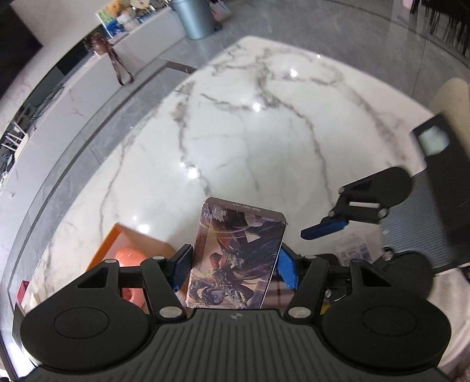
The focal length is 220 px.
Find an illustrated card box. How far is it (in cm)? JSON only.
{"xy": [235, 255], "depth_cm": 12.9}
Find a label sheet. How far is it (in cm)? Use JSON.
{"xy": [355, 249], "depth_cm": 25.5}
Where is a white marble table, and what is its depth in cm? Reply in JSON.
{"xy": [249, 132], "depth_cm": 36.4}
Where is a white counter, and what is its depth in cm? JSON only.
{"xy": [88, 97], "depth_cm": 113.7}
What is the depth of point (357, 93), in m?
0.348
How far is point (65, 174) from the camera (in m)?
1.102
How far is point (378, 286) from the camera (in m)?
0.066
